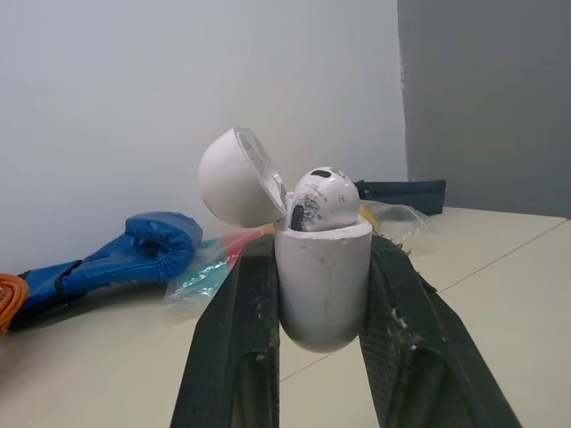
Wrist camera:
**Guess how far pixel <397, 409> is from the lens.**
2.5 in

**Which is the more faraway one, pixel <375, 37> or pixel <235, 191>?**
Pixel <375, 37>

**depth of pixel <349, 236>**
2.7 in

**How far is pixel <397, 409> from pixel <344, 34>?**
32.9 in

**Pixel <357, 69> is how far from the camera?**
31.4 in

